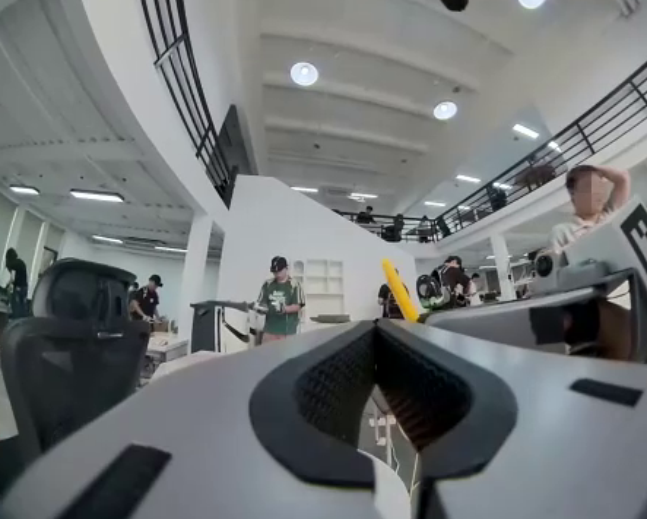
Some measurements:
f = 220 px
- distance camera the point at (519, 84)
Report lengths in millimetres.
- The camera is 2467 millimetres from the point at (519, 84).
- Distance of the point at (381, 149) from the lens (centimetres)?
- Estimated at 532.5 centimetres.
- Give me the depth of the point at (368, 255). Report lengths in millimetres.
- Somewhere near 4380 millimetres.
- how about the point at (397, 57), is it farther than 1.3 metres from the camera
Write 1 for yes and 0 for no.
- 1
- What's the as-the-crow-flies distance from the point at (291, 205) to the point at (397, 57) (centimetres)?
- The distance is about 370.8 centimetres.
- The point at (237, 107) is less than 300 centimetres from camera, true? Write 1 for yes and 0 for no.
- 0
